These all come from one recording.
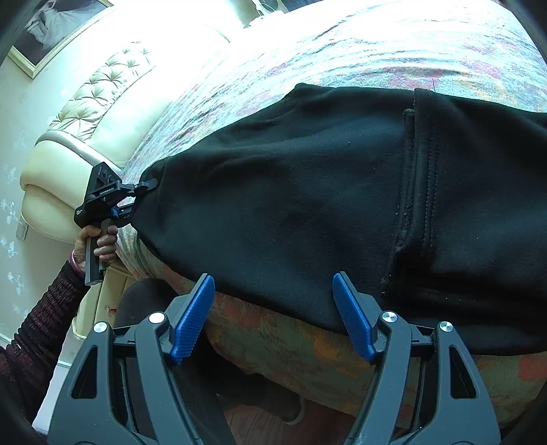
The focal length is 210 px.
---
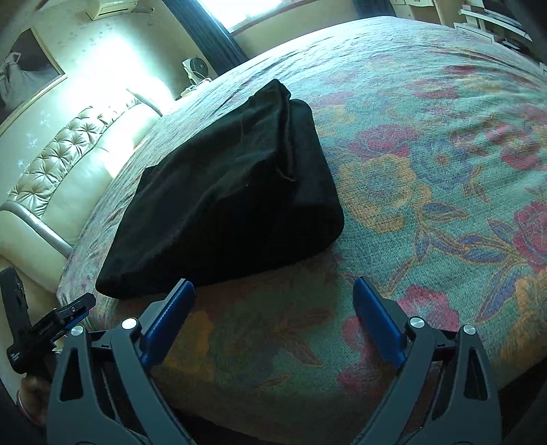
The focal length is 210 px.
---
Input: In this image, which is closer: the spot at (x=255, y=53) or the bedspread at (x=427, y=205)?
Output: bedspread at (x=427, y=205)
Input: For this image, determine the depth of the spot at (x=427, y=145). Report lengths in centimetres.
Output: 14.1
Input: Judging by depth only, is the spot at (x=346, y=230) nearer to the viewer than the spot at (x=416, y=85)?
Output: Yep.
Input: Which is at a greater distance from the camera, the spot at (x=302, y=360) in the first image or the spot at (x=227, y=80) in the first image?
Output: spot at (x=227, y=80) in the first image
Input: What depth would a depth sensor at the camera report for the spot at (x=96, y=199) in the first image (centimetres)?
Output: 23.8
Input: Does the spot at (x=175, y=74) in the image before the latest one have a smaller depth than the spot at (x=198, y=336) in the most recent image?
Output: Nope.
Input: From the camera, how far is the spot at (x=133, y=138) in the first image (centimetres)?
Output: 79.1
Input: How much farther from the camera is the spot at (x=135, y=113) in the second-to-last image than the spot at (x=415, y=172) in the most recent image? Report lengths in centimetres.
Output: 64.5
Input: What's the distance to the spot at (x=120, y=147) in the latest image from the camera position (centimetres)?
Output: 100.7
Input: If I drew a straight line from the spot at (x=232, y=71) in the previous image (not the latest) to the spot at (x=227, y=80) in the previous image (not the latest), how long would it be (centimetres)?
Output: 10.4
